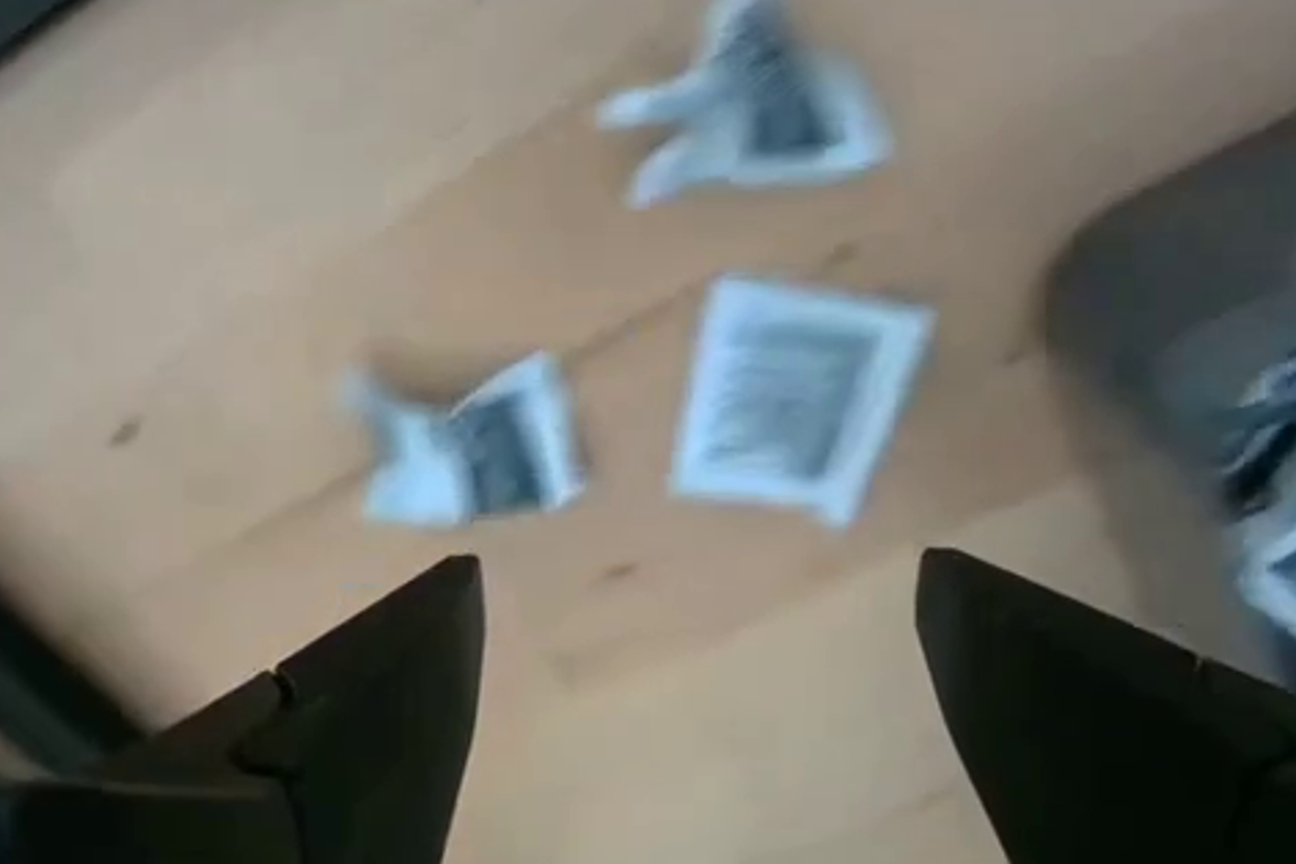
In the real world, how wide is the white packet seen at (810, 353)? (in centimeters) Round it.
approximately 5 cm
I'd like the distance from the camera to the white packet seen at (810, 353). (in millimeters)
approximately 206 mm
